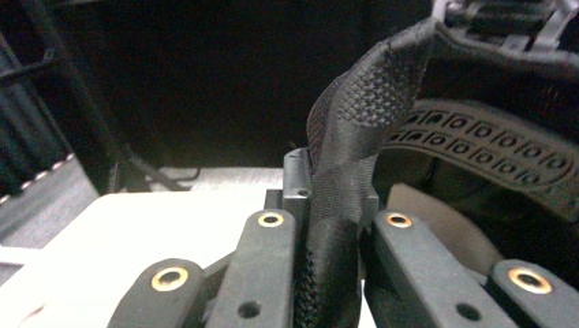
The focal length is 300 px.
- Say which is more distant from the camera: pixel column 343, row 185 or pixel column 118, row 211.
= pixel column 118, row 211
- the depth at the garment at pixel column 337, row 205, in m? Digits only.
= 0.08
- Camera distance of pixel column 34, row 151, in m? Digits only.
= 1.93
- Estimate the camera's range to pixel column 451, row 283. Answer in m. Digits only.
= 0.05
- What's the distance from my viewpoint to pixel column 269, row 85, in m? Digits only.
= 1.27
- Please give distance of pixel column 451, row 283 from the garment at pixel column 337, row 205. Answer in m. Digits only.
= 0.03
- What depth does the camera see pixel column 327, row 155 at, in m? Digits only.
= 0.08
- How far away from the viewer does pixel column 335, row 168 sit, in m? Digits only.
= 0.08
